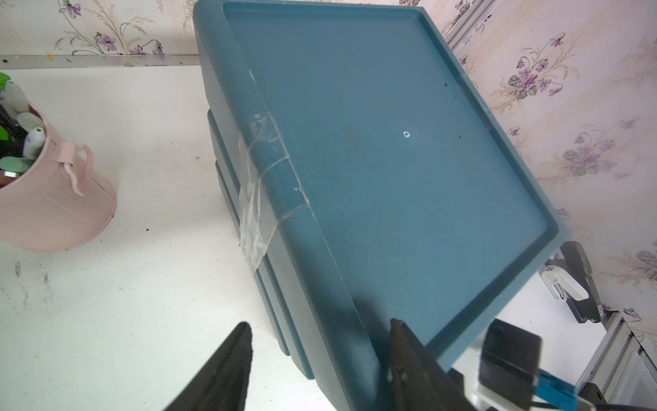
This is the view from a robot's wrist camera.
Along the gripper's axis, how far is the pink bucket at (53, 199) ahead of the jaws?
(a) 19.7 inches (b) 4.2 inches (c) 11.8 inches (d) 7.1 inches
Answer: b
How much left-right adjustment before the fingers are lined up with the pink bucket at (53, 199)?
(a) 8.8 inches right (b) 8.8 inches left
Answer: b
Along the hand's up/down axis, how far is the pink bucket at (53, 199) from the gripper's pointing line in inches?
Answer: 0.2 inches up
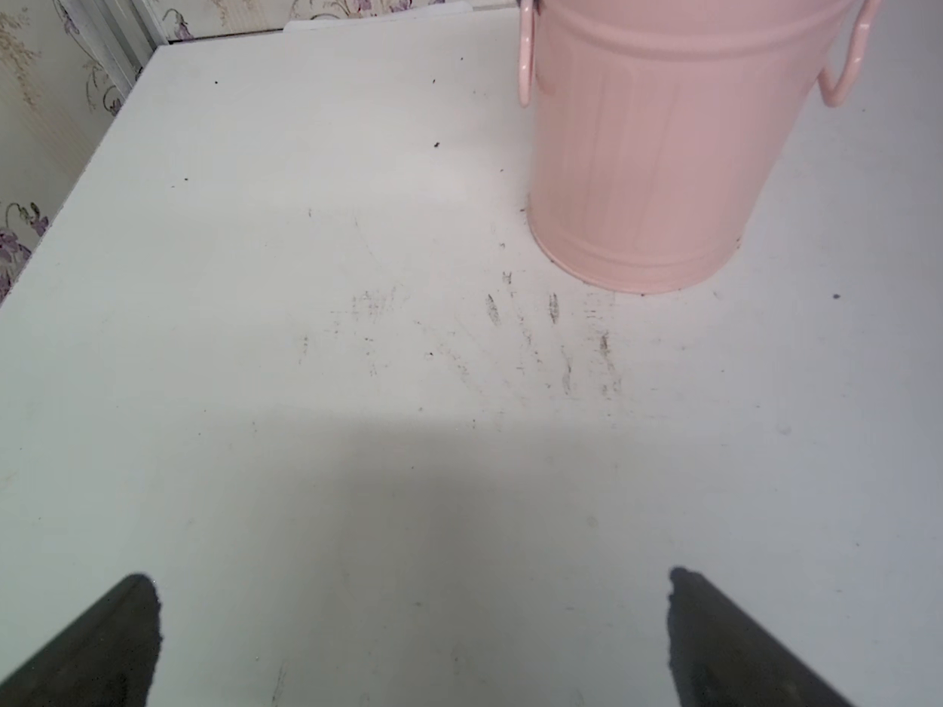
Along the gripper's axis, how far is the pink metal bucket at (660, 124) ahead of the jaws?
(a) 3.8 inches (b) 8.1 inches
Answer: a
How much left-right adjustment before the fingers are lined up with the pink metal bucket at (660, 124)?
(a) 2.8 inches left (b) 2.8 inches right
Answer: b
Along the hand's up/down axis, how far is the pink metal bucket at (660, 124) from the gripper's pointing line?
(a) 2.6 inches down (b) 2.6 inches up
Answer: b
